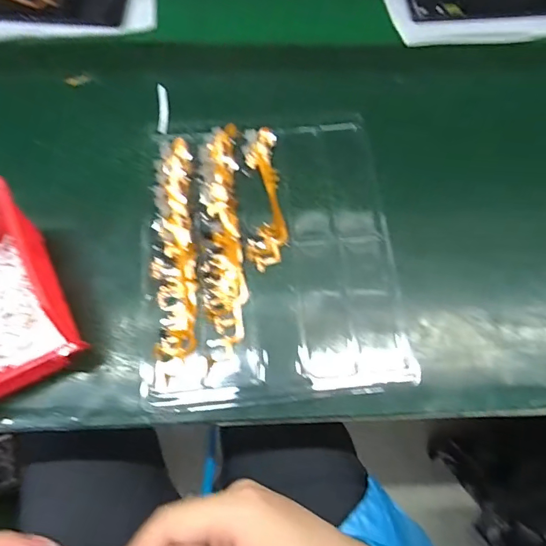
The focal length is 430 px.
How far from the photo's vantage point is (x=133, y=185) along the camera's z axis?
0.410 metres

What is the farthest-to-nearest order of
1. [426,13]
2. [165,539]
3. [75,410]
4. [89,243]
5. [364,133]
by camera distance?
[426,13]
[364,133]
[89,243]
[75,410]
[165,539]

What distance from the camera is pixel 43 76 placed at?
0.448m

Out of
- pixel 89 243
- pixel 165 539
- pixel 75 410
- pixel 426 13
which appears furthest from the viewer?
pixel 426 13

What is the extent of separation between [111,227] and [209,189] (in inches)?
3.80

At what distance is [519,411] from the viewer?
0.353 metres

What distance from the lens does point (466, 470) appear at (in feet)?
3.141

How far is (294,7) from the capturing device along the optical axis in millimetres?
530

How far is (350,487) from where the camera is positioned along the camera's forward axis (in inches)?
18.04

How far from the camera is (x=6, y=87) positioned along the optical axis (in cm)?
43.8

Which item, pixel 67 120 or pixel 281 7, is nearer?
pixel 67 120

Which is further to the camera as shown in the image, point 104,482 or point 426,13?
point 426,13

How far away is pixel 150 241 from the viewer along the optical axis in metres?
0.383

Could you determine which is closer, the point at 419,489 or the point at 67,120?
the point at 67,120

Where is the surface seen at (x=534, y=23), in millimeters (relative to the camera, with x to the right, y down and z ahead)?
(318, -303, 521)

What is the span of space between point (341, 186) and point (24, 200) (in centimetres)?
30.0

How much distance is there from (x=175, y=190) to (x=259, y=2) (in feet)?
0.984

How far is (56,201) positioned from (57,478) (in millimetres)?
293

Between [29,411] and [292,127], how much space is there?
34.9 centimetres

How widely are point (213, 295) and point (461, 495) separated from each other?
0.882 m

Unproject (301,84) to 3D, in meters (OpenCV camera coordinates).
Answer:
(0.030, -0.200, 0.456)

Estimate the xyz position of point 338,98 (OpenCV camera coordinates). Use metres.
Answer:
(0.069, -0.184, 0.452)

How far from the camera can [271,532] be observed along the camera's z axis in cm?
20.7
